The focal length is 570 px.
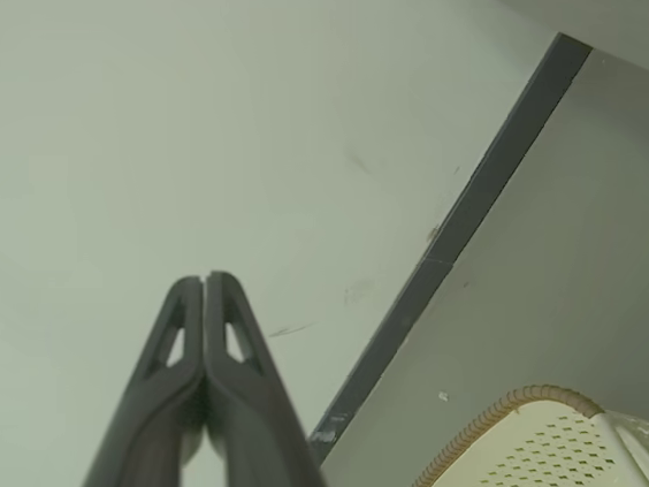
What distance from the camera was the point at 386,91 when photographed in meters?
0.596

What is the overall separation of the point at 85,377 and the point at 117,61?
42.6 cm

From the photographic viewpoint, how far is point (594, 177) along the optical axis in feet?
2.018

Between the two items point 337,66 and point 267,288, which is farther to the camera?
point 267,288

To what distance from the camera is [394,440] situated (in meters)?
0.794

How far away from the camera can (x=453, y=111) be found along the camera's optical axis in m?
0.635

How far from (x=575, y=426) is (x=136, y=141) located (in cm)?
44.5

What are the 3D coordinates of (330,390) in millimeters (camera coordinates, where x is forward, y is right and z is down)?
(856, 11, 219)

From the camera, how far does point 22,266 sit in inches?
22.57

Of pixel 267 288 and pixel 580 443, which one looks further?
pixel 267 288

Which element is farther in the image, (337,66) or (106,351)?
(106,351)

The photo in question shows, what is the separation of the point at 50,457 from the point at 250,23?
68.1cm

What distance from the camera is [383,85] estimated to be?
0.590 meters

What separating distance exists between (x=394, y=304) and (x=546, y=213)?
21.4 centimetres

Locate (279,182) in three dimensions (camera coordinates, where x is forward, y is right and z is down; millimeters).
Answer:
(617, -47, -66)

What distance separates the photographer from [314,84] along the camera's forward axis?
56.5cm

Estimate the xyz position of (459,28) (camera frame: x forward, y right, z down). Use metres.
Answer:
(0.582, 0.124, -0.202)

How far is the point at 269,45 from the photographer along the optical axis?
20.77 inches

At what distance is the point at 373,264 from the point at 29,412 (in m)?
0.509

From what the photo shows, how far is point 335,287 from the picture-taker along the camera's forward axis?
0.731 m

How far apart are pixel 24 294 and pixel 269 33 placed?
389mm
